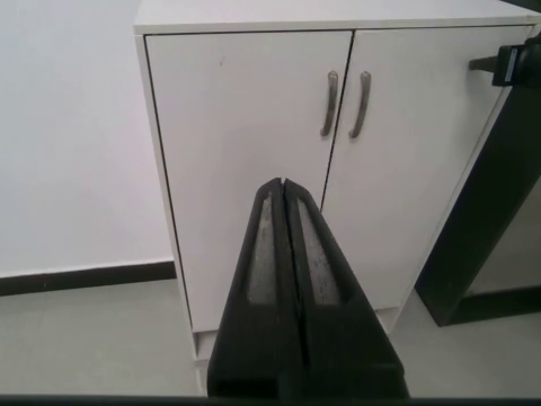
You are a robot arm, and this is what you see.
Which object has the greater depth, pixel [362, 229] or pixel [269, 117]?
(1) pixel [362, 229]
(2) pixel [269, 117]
1
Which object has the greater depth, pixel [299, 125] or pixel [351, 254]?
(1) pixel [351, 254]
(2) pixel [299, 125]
1
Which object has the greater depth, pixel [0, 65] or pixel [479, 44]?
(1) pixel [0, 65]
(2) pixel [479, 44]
1
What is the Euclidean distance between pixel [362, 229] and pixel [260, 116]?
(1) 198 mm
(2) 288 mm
2
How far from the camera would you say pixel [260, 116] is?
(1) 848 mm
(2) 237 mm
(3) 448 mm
3
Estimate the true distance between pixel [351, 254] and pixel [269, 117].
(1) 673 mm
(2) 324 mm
2
